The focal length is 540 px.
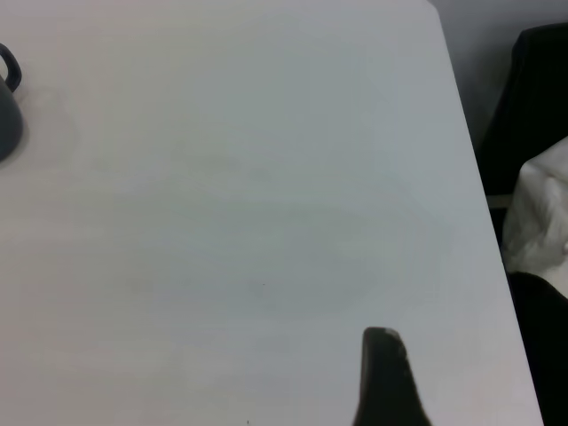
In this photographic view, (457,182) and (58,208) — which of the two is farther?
(457,182)

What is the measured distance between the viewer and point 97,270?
49.5 cm

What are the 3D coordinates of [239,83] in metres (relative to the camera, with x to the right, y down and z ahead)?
(-0.046, -0.156, 0.629)

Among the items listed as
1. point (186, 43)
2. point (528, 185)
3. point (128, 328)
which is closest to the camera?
point (128, 328)

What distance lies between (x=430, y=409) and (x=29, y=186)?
0.42 metres

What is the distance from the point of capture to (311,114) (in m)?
0.62

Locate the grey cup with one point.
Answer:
(7,110)

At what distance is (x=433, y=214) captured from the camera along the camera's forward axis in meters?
0.56

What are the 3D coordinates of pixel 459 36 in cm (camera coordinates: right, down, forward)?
(26.5, -26.6, 80.2)

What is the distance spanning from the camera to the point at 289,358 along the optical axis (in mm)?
472

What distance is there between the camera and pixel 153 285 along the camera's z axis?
49.3cm

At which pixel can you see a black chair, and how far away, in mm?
(532, 98), 821 mm

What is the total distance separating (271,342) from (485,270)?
0.23 meters

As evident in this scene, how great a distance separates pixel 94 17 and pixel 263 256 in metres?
0.38

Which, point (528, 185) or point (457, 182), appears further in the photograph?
point (528, 185)

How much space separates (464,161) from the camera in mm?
604

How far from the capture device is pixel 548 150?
84.7cm

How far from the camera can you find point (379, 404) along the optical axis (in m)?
0.09

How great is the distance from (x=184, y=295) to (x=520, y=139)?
25.29 inches
